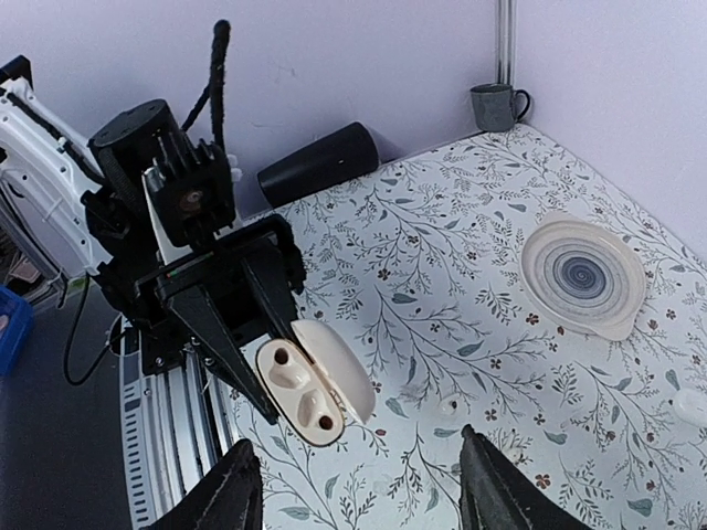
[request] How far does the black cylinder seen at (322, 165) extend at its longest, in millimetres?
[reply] Physically, the black cylinder seen at (322, 165) is about 213 millimetres in length.
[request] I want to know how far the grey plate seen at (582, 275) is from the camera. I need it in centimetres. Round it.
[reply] The estimated depth of the grey plate seen at (582, 275) from the camera is 44 centimetres.
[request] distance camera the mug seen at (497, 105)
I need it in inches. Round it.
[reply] The mug seen at (497, 105) is at a depth of 27 inches.
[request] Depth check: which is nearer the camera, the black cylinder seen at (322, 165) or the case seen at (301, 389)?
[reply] Of the black cylinder seen at (322, 165) and the case seen at (301, 389), nearest the camera position is the case.
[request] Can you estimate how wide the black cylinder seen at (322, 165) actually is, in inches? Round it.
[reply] A gripper closing on the black cylinder seen at (322, 165) needs an opening of about 3 inches.
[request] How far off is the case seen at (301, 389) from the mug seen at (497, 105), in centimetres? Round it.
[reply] From the mug seen at (497, 105) to the case seen at (301, 389) it is 72 centimetres.
